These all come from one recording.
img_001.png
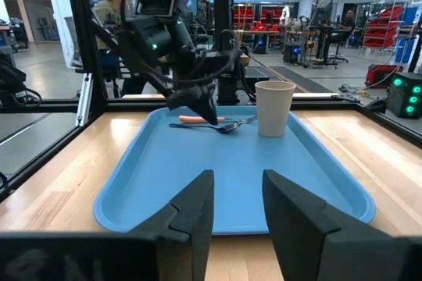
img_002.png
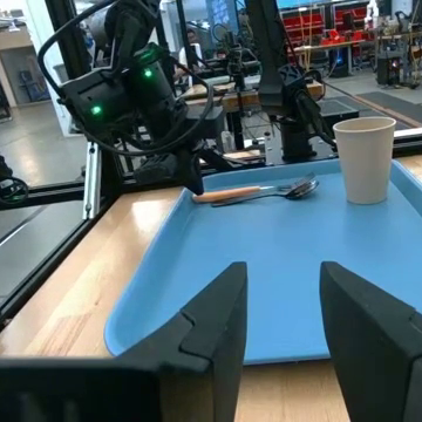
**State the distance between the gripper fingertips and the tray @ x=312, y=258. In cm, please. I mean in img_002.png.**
Around 31.6 cm

